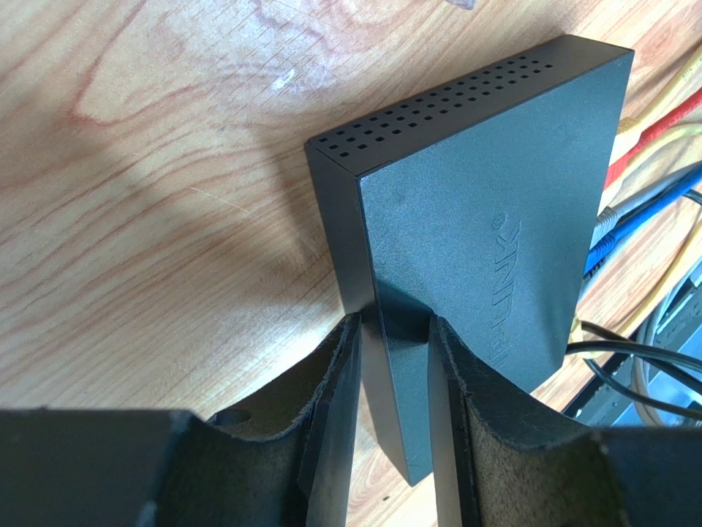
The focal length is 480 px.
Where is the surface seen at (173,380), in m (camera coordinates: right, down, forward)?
(-0.049, 0.032, 0.136)

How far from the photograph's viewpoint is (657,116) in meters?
0.208

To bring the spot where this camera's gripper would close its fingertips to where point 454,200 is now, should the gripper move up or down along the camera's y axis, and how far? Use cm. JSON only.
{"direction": "up", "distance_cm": 3.7}

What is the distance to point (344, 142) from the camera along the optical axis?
0.116 m

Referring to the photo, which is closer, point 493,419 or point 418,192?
point 493,419

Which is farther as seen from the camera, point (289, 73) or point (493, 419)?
point (289, 73)

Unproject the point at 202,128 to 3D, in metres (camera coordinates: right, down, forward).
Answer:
(-0.031, -0.029, 0.105)

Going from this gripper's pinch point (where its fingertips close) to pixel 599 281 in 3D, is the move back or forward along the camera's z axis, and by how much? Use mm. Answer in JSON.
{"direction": "forward", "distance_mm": 124}

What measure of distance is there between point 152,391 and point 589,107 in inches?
5.86

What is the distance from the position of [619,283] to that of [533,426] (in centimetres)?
27.2

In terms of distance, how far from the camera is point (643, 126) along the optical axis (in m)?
0.205

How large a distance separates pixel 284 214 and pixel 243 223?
0.036ft

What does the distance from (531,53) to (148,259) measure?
0.400ft

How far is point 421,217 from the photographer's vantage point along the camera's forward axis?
0.122 metres

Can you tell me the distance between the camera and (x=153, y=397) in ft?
0.445

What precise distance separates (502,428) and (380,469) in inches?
7.48

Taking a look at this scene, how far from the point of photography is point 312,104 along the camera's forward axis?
11.5 centimetres

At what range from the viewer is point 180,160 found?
106mm

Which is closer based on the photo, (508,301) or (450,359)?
(450,359)

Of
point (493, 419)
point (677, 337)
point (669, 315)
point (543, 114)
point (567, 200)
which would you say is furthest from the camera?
point (677, 337)

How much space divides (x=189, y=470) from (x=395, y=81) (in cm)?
11.2

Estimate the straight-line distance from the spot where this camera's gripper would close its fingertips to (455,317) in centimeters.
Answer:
2.1

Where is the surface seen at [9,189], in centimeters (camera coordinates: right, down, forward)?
(-6.2, -1.4, 9.2)

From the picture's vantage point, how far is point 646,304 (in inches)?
13.62

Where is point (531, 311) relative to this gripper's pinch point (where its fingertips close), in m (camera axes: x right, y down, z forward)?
(0.057, -0.002, 0.031)

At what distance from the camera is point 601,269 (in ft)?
0.837

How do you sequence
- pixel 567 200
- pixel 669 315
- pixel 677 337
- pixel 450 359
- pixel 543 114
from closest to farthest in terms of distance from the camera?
pixel 450 359 < pixel 543 114 < pixel 567 200 < pixel 669 315 < pixel 677 337
